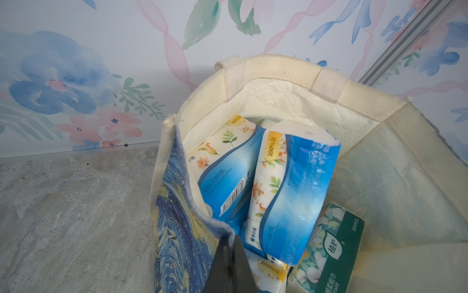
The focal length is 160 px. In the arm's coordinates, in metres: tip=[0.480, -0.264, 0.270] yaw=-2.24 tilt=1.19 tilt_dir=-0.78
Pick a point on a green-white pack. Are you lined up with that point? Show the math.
Green-white pack: pixel (332, 253)
Where the gripper would land, going straight down: (193, 278)
Gap right in the image ≈ 0.169 m
Gap up in the image ≈ 0.017 m
Image right, in the arm's axes = (cos(yaw), sin(yaw)) = (cos(-2.24), sin(-2.24)) = (-0.620, -0.784)
Image up, in the arm's axes = (-sin(yaw), cos(yaw)) = (0.784, -0.620)
Move = gap right × image right + gap up × image up = 0.169 × (-0.620, -0.784) + 0.017 × (0.784, -0.620) = (-0.091, -0.143) m
Target = tip + move = (0.480, -0.264) + (-0.091, -0.143) = (0.389, -0.407) m
Distance to move = √((-0.091)² + (-0.143)²) = 0.169 m
Lined up (within 0.02 m)? 0.169 ≥ 0.02, so no
